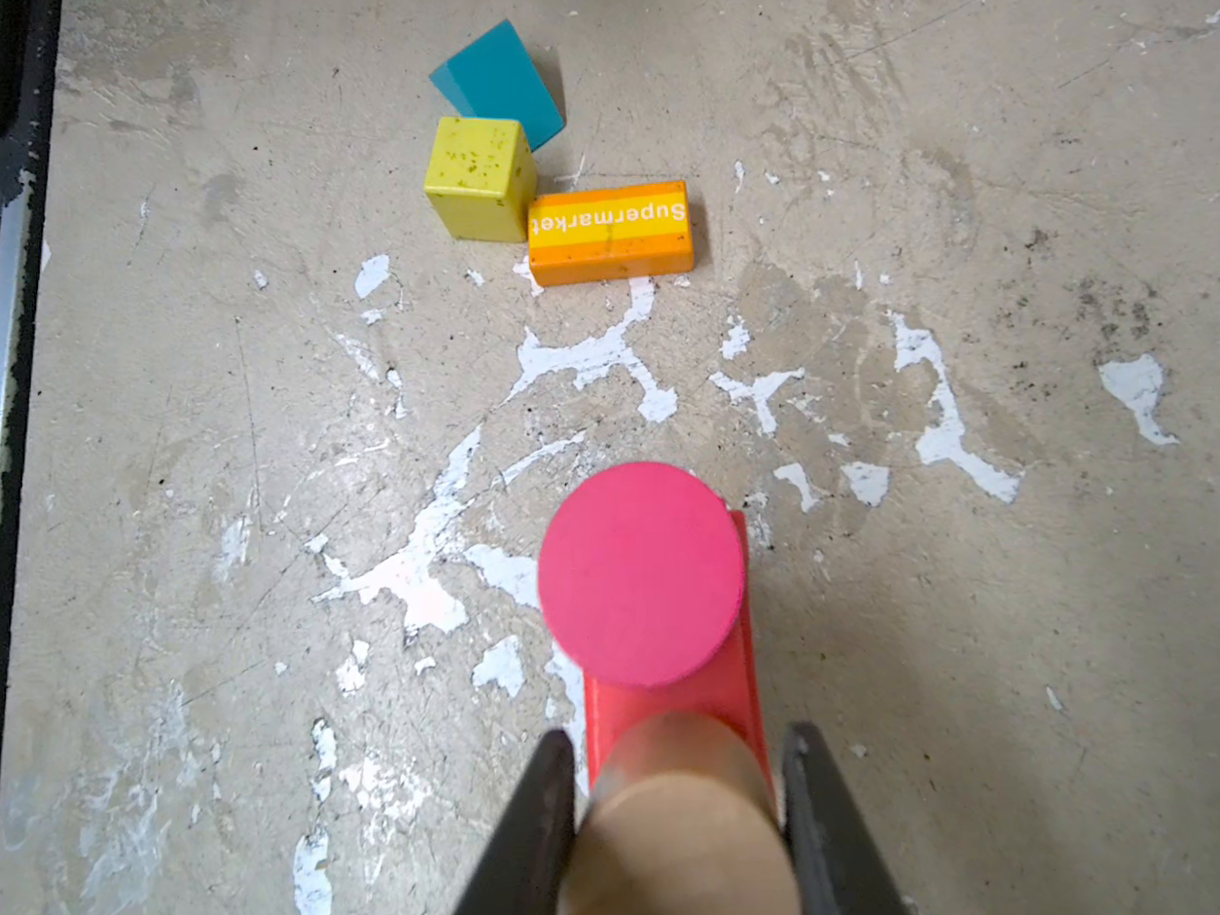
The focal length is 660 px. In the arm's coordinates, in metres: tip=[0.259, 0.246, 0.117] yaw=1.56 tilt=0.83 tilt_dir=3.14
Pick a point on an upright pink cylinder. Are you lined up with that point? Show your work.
Upright pink cylinder: at (640, 573)
Where the gripper would land, going straight down: (660, 770)
Gap right in the image ~ -0.002 m
Gap up in the image ~ 0.024 m
Image right, in the arm's axes = (cos(yaw), sin(yaw)) = (cos(1.56), sin(1.56)) = (0.011, 1.000)
Image up, in the arm's axes = (-sin(yaw), cos(yaw)) = (-1.000, 0.011)
Move = gap right * image right + gap up * image up = -0.002 * (0.011, 1.000) + 0.024 * (-1.000, 0.011) = (-0.024, -0.002) m
Goal = tip + move = (0.259, 0.246) + (-0.024, -0.002) = (0.235, 0.244) m
Length of the move = sqrt((-0.024)**2 + (-0.002)**2) = 0.024 m
Lined up (within 0.02 m)? 0.024 >= 0.02, so no
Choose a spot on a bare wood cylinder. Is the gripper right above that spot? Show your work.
Bare wood cylinder: at (679, 868)
Where the gripper would land, going straight down: (660, 770)
Gap right in the image ~ 0.002 m
Gap up in the image ~ -0.007 m
Image right, in the arm's axes = (cos(yaw), sin(yaw)) = (cos(1.56), sin(1.56)) = (0.011, 1.000)
Image up, in the arm's axes = (-sin(yaw), cos(yaw)) = (-1.000, 0.011)
Move = gap right * image right + gap up * image up = 0.002 * (0.011, 1.000) + (-0.007) * (-1.000, 0.011) = (0.007, 0.002) m
Goal = tip + move = (0.259, 0.246) + (0.007, 0.002) = (0.266, 0.248) m
Length of the move = sqrt(0.007**2 + 0.002**2) = 0.007 m
Lined up (within 0.02 m)? 0.007 < 0.02, so yes
